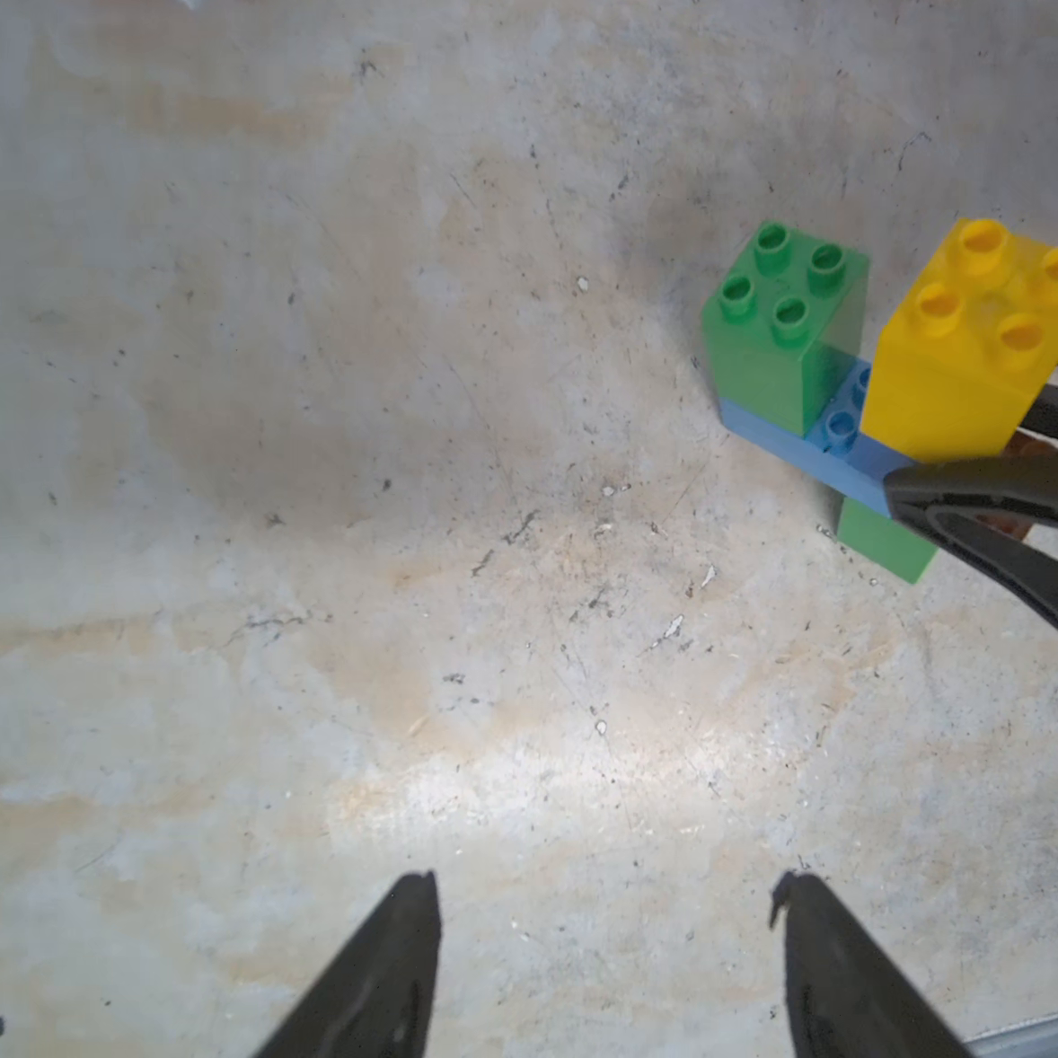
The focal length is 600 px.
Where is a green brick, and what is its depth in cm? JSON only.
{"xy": [783, 314], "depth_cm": 14.2}
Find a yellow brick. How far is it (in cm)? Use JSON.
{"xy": [999, 304], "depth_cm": 11.6}
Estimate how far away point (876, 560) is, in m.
0.220
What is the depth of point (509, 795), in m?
0.208
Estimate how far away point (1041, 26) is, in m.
0.226
